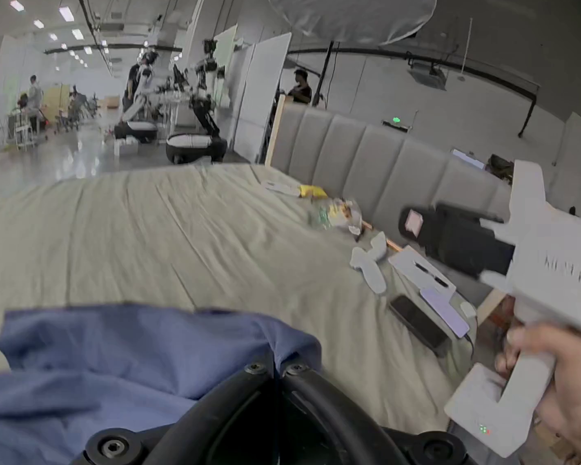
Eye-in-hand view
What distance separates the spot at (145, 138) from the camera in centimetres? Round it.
Approx. 301 centimeters.
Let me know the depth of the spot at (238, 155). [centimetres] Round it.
Approx. 324 centimeters.
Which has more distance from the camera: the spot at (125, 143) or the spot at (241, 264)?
The spot at (125, 143).
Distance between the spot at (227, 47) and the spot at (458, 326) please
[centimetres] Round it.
Approx. 431 centimeters.
